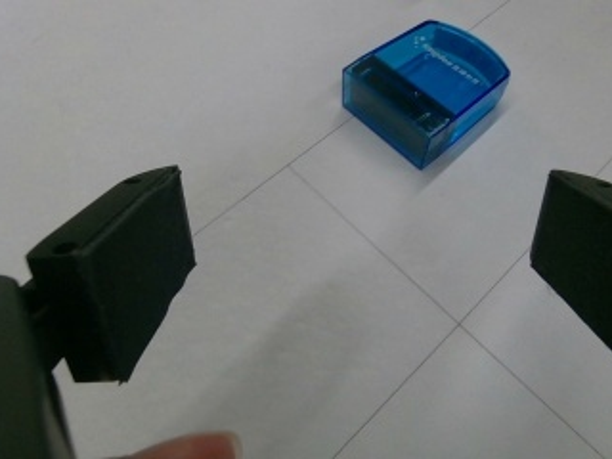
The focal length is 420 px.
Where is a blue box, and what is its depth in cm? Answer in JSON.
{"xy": [425, 85], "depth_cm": 17.4}
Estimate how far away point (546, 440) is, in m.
0.129
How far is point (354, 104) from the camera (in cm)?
18.4
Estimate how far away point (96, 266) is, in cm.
6.6
